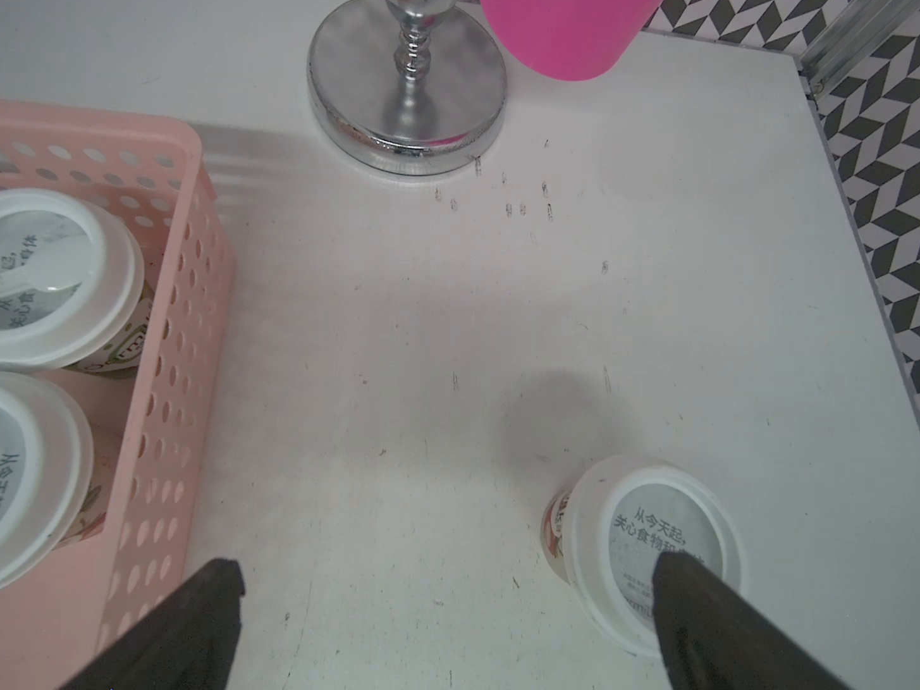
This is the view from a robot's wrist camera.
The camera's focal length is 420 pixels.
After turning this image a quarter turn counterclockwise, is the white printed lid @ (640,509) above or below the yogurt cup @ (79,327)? above
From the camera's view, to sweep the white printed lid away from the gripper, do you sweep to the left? no
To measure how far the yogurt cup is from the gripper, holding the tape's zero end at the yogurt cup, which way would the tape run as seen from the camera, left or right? right
